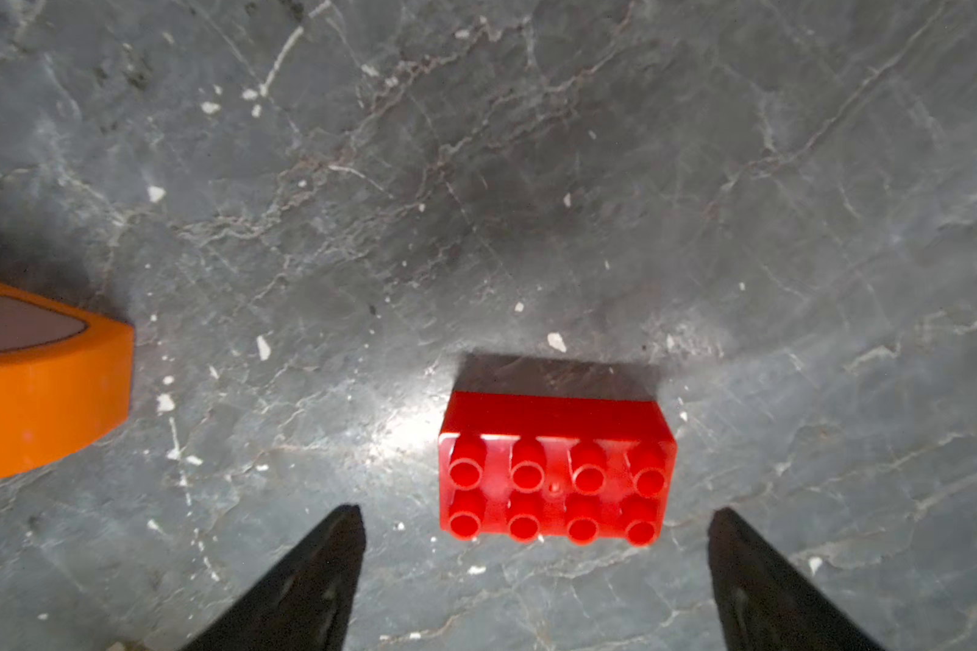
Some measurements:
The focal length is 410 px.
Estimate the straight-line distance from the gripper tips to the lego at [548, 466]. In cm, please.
1.8
